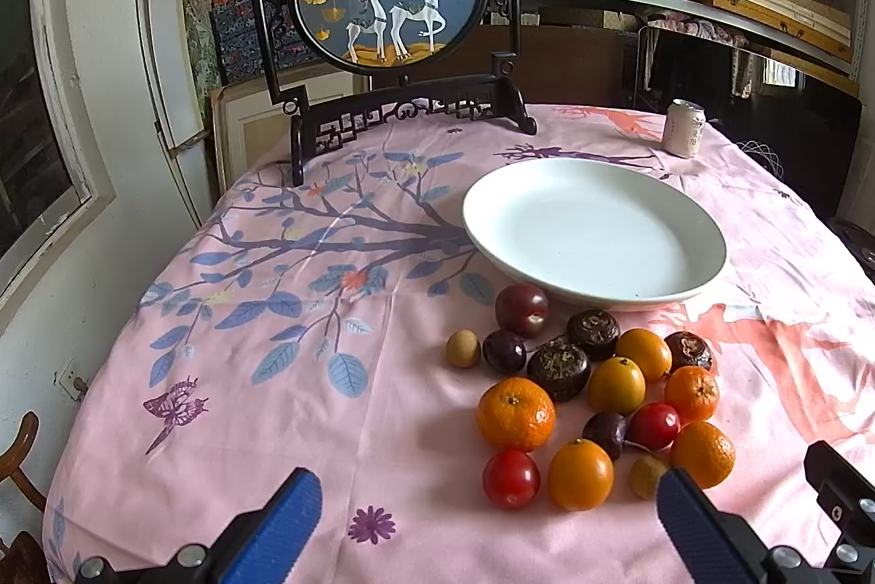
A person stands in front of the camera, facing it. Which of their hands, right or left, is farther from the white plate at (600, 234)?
Right.
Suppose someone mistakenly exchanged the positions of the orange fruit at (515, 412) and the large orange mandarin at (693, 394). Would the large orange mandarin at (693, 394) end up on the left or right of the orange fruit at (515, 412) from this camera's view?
Left.
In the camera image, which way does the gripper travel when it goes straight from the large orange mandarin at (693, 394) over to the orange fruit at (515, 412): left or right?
Left.
